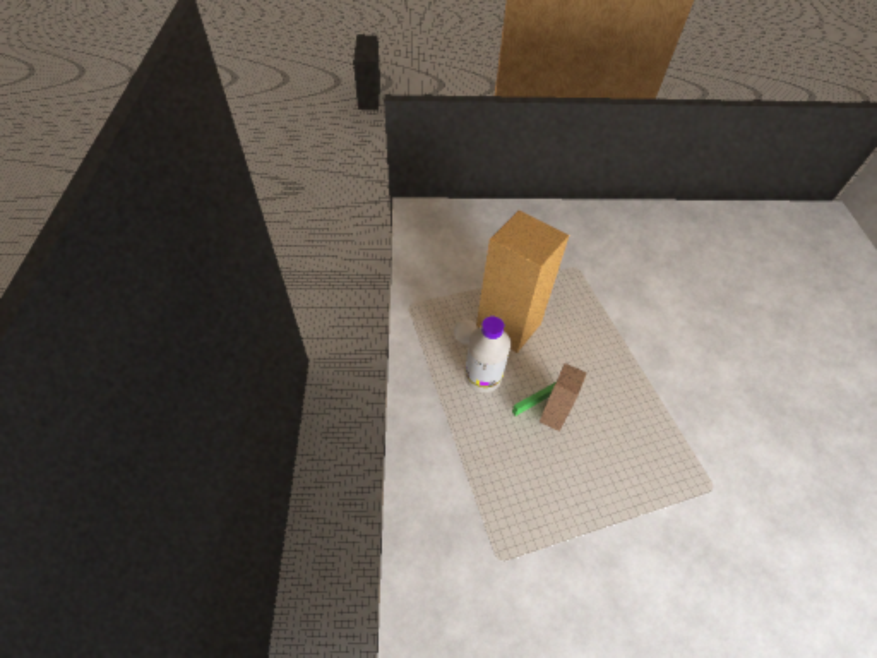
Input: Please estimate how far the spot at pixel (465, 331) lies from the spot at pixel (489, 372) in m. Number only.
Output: 0.098
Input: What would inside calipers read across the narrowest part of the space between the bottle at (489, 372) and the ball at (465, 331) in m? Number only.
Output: 0.027
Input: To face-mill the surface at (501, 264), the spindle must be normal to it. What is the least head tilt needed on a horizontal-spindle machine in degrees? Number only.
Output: 0
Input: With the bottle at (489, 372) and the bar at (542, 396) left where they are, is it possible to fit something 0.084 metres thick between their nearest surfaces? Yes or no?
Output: No
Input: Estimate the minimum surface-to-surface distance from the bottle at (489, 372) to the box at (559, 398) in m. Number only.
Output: 0.077
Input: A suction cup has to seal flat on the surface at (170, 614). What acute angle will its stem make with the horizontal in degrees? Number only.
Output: 0
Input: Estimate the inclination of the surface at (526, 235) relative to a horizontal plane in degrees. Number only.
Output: 0
